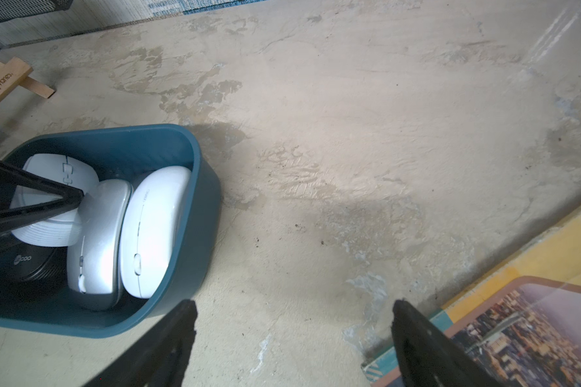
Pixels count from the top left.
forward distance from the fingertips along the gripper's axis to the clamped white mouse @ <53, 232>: 11 centimetres
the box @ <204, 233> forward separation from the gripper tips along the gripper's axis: 10 centimetres
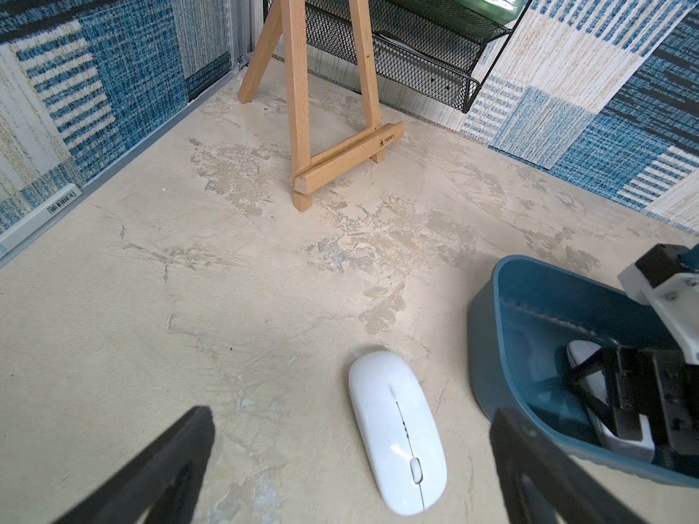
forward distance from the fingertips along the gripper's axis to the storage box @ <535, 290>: 21 centimetres
